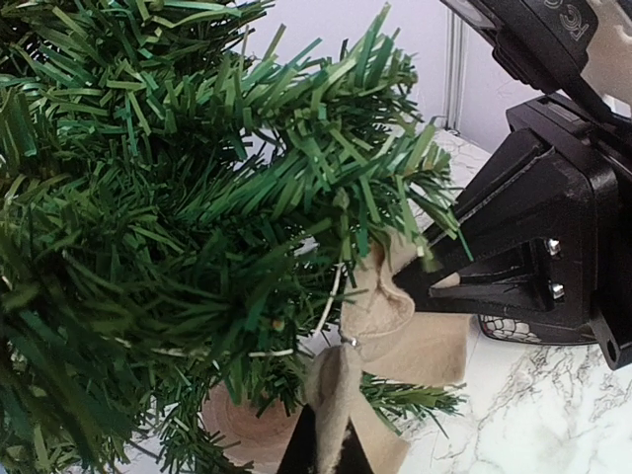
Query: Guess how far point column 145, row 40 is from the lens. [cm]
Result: 6.7 centimeters.
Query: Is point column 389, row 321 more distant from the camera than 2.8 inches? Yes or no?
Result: Yes.
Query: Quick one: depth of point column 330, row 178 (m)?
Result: 0.077 meters.
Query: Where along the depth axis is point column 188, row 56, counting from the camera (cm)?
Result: 8.5 centimeters.
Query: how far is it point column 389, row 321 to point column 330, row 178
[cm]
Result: 6.8 centimeters.
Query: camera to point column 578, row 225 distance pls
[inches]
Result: 2.9 inches.
